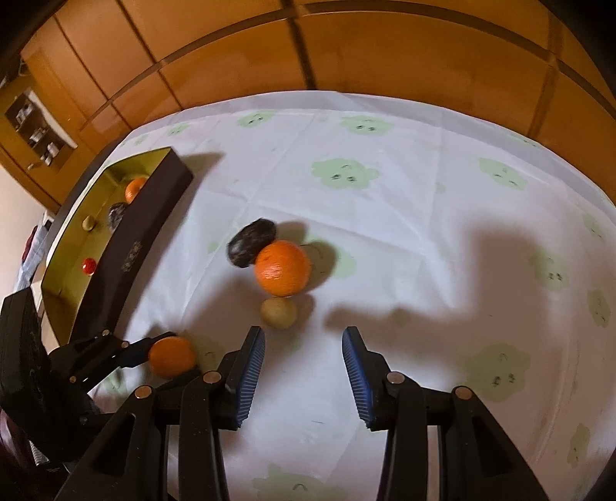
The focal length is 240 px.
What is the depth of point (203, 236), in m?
0.223
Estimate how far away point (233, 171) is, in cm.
25.8
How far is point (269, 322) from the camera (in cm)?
16.0
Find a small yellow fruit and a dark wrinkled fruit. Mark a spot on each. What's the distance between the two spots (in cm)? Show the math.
Small yellow fruit: at (279, 312), depth ~ 15.8 cm
Dark wrinkled fruit: at (257, 235), depth ~ 17.0 cm
Offset in the image plane ~ 5.6 cm
Depth offset = 17.0 - 15.8 = 1.2 cm
Straight-line distance = sqrt(offset in the image plane**2 + depth offset**2) = sqrt(5.6**2 + 1.2**2) = 5.7 cm
